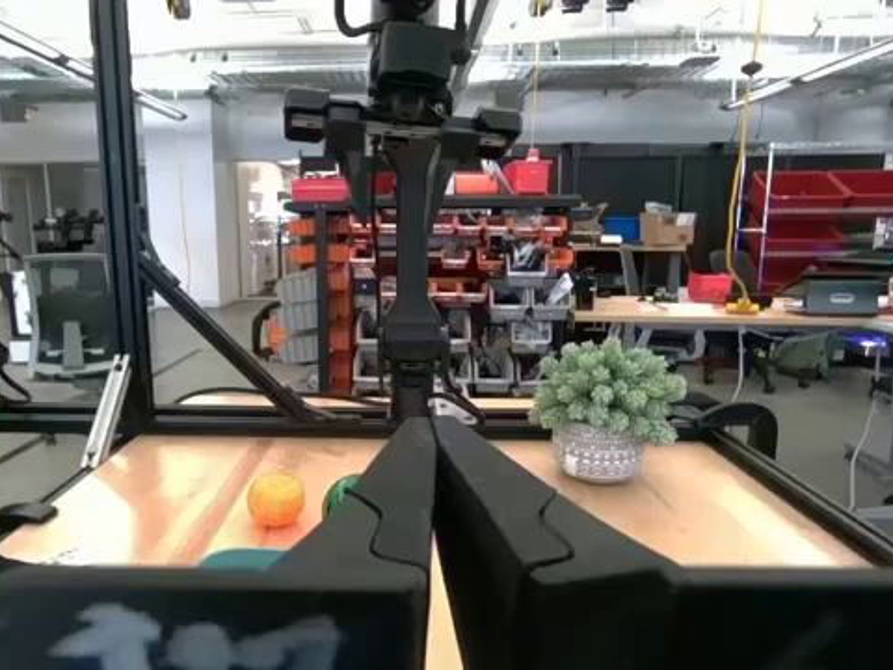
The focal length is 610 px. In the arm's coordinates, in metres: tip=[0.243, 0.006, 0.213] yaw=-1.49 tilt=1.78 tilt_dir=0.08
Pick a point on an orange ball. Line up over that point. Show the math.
Orange ball: pixel (278, 492)
Going straight down, the gripper lands: below the image
Gap right in the image ≈ -0.093 m
Gap up in the image ≈ 0.400 m
Image right, in the arm's axes = (cos(yaw), sin(yaw)) = (cos(-1.49), sin(-1.49)) = (0.081, -0.997)
Image up, in the arm's axes = (-sin(yaw), cos(yaw)) = (0.997, 0.081)
Move = gap right × image right + gap up × image up = -0.093 × (0.081, -0.997) + 0.400 × (0.997, 0.081) = (0.391, 0.125) m
Target = tip + move = (0.243, 0.006) + (0.391, 0.125) = (0.634, 0.131) m
Length of the move = √(0.391² + 0.125²) = 0.410 m
Lined up to begin with (within 0.02 m)? 0.410 ≥ 0.02, so no
